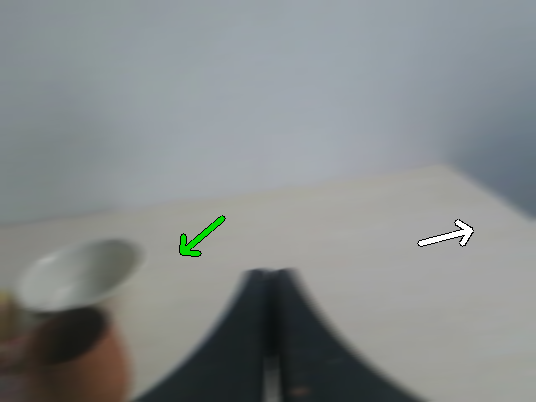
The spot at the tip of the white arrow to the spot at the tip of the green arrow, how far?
0.373 meters
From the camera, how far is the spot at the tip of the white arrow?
0.532 meters
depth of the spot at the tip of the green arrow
0.545 meters
